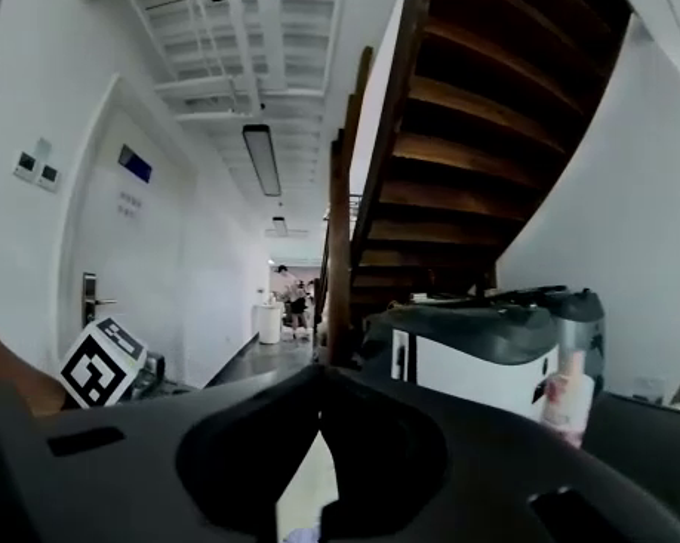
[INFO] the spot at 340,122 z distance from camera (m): 1.4
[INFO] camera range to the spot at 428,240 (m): 1.4
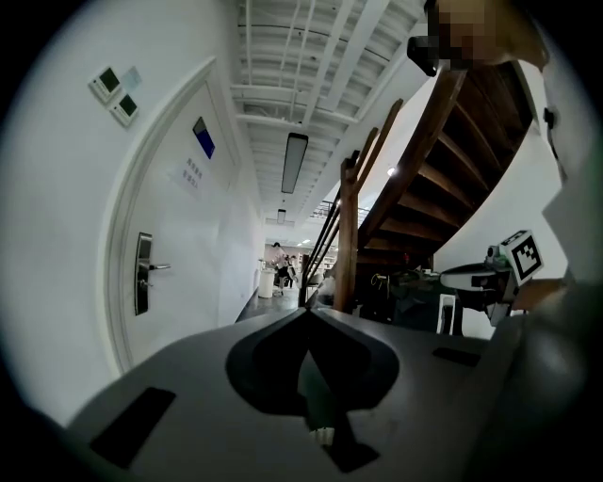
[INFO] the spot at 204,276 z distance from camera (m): 1.0
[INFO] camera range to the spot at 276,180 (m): 2.4
